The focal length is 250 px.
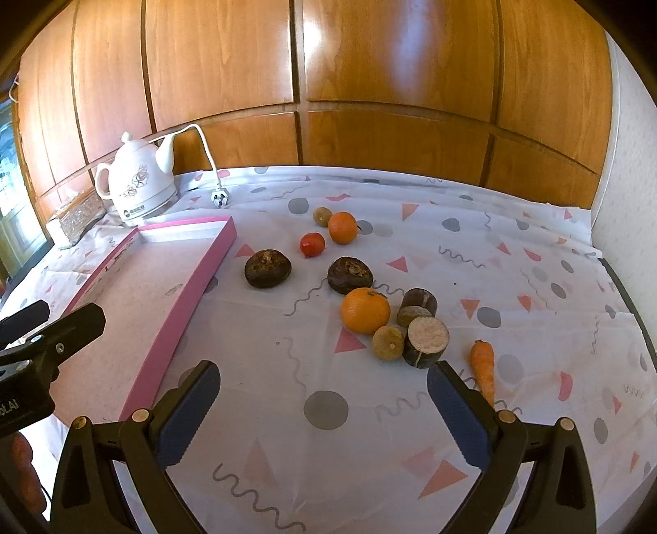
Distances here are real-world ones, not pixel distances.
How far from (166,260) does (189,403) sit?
27.8 cm

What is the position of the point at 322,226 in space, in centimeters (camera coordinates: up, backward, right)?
(8.1, -34.0, 0.0)

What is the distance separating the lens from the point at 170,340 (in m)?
0.179

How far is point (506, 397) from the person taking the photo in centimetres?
15.1

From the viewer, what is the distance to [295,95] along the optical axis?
38.0 cm

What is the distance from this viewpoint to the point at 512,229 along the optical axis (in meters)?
0.311

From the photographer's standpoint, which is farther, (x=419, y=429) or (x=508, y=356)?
(x=508, y=356)

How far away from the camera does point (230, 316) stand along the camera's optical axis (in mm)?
223

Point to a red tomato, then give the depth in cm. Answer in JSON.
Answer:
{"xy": [312, 245], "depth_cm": 28.1}

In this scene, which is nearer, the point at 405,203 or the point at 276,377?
the point at 276,377

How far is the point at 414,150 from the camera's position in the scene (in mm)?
417

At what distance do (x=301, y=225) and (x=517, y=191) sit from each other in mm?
480

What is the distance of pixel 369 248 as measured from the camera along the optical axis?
305mm

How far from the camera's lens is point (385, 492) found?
11.2cm

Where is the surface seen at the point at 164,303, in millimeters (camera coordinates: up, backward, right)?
(-18, -231, -168)

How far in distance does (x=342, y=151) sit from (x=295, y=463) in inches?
19.53

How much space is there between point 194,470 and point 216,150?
0.572 meters

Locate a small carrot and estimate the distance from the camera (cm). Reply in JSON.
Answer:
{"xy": [483, 366], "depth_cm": 16.4}

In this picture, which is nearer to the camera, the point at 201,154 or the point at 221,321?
the point at 221,321
